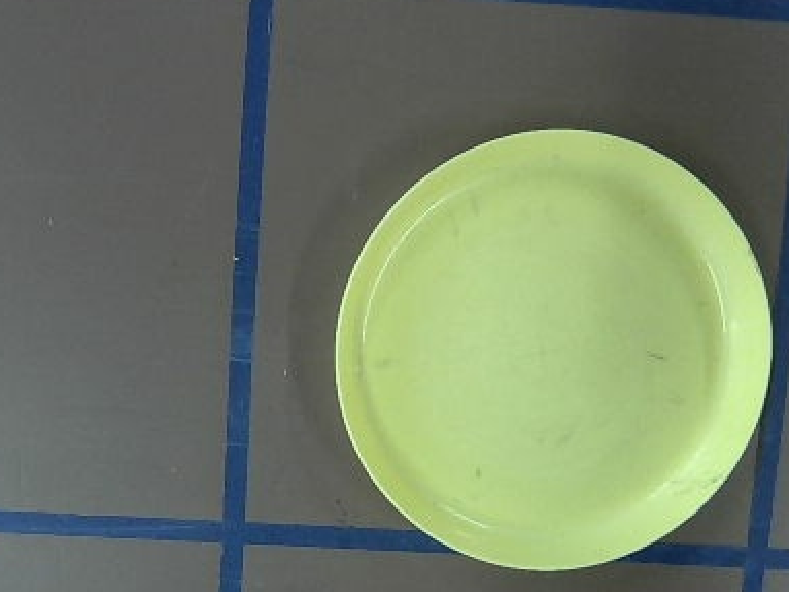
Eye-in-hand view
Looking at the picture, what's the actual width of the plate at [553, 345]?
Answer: Best guess: 18.8 centimeters.
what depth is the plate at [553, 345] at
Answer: The plate at [553, 345] sits about 41.6 centimeters away.
